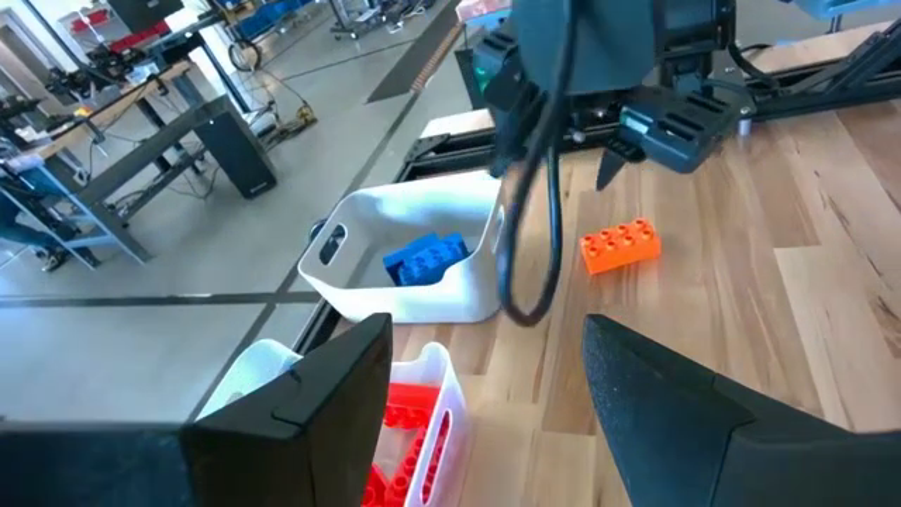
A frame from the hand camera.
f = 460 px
What's the fingertip-to-target distance if the target is the orange block at pixel (624, 245)?
32.1cm
